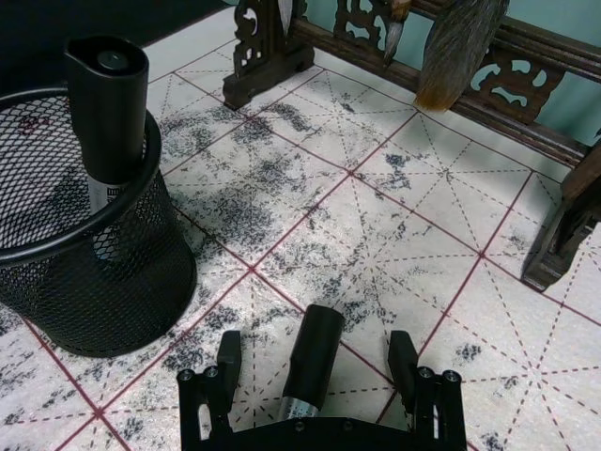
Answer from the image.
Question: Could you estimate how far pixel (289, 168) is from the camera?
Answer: roughly 256 mm

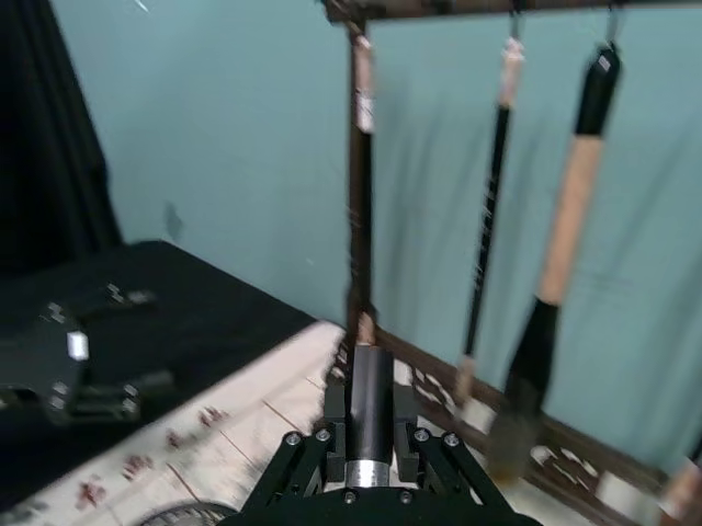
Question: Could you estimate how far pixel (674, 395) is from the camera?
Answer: roughly 303 mm

